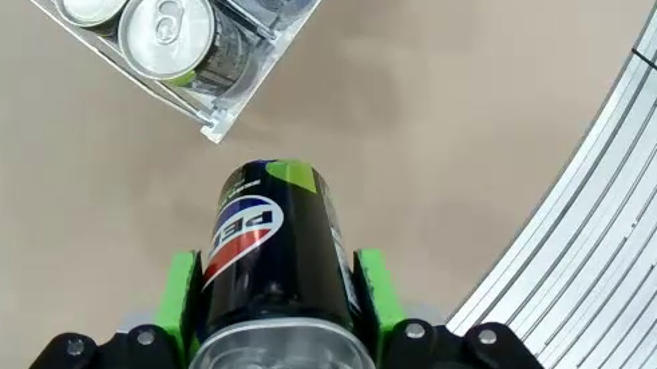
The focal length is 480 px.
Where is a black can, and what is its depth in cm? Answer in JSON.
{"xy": [280, 361], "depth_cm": 10.5}
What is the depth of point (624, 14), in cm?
31.3
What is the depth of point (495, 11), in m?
0.33
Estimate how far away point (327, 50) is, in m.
0.35
